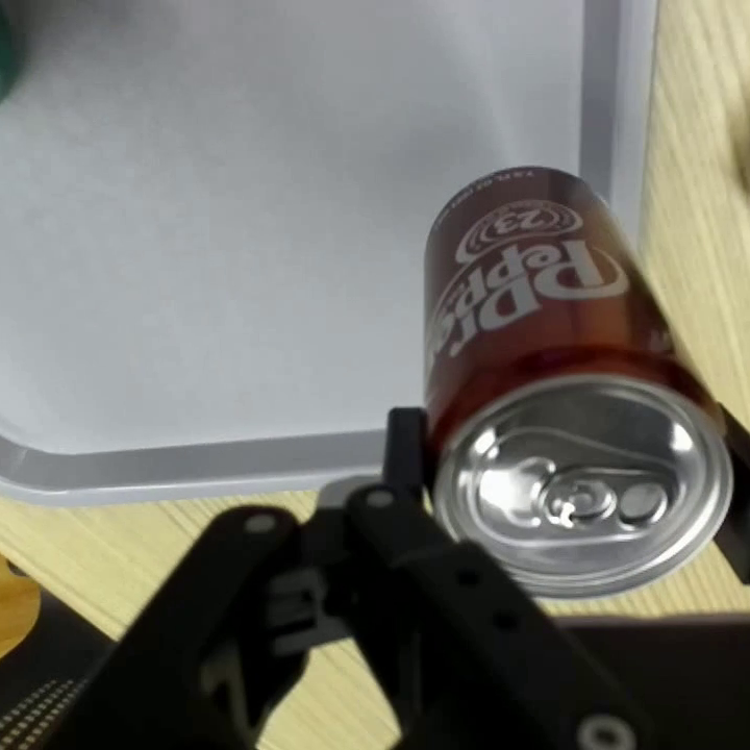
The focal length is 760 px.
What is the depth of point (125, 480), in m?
0.351
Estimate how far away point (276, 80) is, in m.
0.254
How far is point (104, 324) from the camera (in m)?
0.313
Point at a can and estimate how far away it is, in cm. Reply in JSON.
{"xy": [582, 485], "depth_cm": 14.0}
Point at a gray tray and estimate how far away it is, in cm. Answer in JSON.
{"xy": [124, 282], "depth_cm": 30.1}
